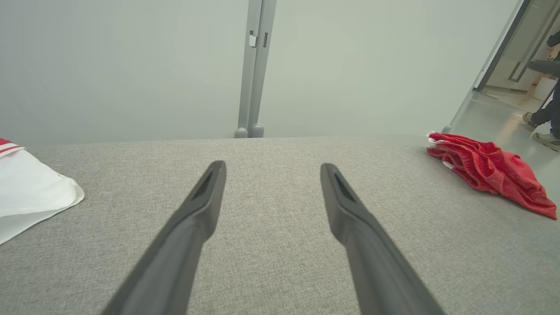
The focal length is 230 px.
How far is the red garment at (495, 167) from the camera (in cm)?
32.4
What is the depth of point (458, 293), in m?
0.192
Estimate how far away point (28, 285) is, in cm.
14.6
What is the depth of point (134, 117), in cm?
57.6
